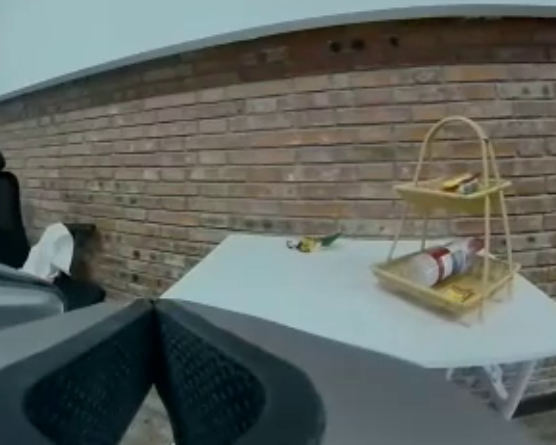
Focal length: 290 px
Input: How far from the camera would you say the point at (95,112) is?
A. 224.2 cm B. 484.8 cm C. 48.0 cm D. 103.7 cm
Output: D. 103.7 cm
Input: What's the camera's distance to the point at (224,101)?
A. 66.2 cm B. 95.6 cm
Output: B. 95.6 cm
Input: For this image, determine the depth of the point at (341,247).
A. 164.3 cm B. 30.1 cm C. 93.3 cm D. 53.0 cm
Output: C. 93.3 cm
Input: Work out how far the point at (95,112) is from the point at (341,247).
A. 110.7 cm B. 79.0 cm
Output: A. 110.7 cm
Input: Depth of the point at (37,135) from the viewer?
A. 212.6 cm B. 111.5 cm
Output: B. 111.5 cm
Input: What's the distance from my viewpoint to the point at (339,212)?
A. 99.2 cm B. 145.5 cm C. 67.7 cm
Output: A. 99.2 cm
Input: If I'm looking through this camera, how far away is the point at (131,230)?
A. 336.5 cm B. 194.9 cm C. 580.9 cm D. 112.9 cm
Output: D. 112.9 cm
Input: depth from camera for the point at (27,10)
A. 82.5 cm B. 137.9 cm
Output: A. 82.5 cm
